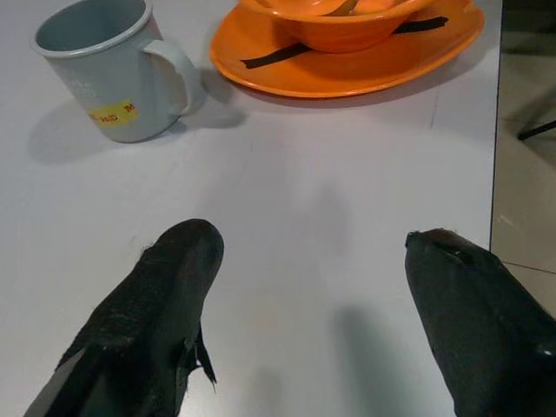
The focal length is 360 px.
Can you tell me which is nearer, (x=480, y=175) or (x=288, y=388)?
(x=288, y=388)

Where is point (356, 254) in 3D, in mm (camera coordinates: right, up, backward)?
(43, -25, -196)

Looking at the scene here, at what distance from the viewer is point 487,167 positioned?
216 millimetres

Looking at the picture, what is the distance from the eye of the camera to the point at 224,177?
244mm

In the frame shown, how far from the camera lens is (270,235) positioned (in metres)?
0.212

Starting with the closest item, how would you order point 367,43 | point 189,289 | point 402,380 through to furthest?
point 189,289 → point 402,380 → point 367,43

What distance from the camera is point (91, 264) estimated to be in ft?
0.724

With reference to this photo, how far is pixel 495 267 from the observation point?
0.236ft

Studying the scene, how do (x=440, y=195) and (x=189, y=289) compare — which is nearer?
(x=189, y=289)

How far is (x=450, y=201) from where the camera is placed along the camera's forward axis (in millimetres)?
206

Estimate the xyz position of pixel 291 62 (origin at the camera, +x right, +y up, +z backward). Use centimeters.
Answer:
(1.1, 12.7, -30.5)

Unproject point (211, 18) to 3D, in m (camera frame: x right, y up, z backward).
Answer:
(-0.071, 0.200, -0.369)

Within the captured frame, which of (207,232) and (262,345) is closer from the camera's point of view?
(207,232)

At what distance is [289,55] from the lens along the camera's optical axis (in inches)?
12.29

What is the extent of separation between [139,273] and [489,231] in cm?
18.8

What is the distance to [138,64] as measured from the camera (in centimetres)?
22.8

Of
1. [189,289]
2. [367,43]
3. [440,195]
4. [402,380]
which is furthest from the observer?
[367,43]

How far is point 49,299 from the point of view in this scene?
21.2 cm

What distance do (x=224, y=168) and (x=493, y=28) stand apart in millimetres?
246

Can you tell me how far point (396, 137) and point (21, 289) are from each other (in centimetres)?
25.9

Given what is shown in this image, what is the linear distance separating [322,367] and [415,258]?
0.309 ft

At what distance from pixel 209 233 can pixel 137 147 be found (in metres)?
0.212

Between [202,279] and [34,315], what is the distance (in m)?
0.179
